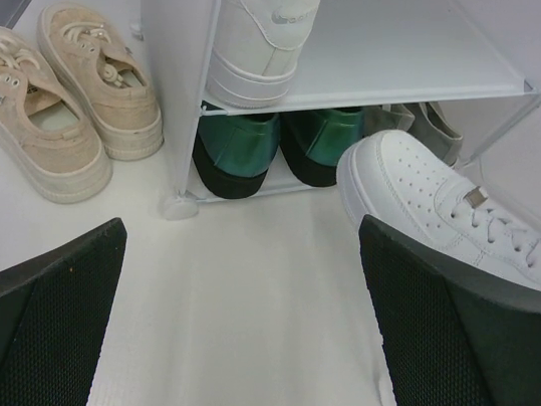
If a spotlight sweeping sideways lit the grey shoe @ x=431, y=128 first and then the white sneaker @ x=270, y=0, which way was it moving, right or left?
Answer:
Left
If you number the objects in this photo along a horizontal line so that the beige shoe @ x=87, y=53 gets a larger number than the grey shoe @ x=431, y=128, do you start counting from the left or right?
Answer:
Right
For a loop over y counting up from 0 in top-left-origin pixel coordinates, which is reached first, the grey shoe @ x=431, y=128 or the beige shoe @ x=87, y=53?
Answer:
The beige shoe
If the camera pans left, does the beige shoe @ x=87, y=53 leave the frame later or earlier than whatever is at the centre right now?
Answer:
Later
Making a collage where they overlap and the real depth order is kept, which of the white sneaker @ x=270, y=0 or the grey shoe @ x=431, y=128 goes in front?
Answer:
The white sneaker
